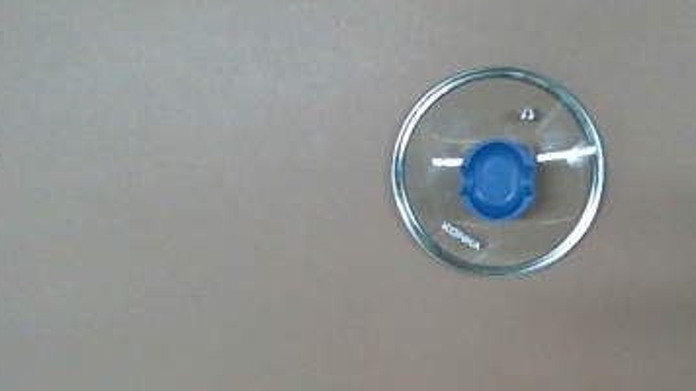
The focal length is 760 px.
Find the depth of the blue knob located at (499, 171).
57.1 centimetres

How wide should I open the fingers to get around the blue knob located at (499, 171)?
5.3 centimetres

